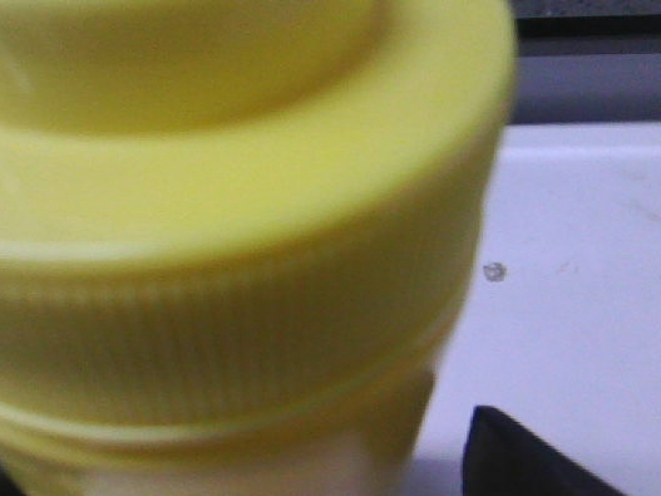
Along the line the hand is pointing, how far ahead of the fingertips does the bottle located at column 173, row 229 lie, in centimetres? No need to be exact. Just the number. 2
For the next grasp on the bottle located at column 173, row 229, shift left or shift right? left
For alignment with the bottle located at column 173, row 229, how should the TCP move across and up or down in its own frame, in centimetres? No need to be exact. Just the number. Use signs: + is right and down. [-2, -4]
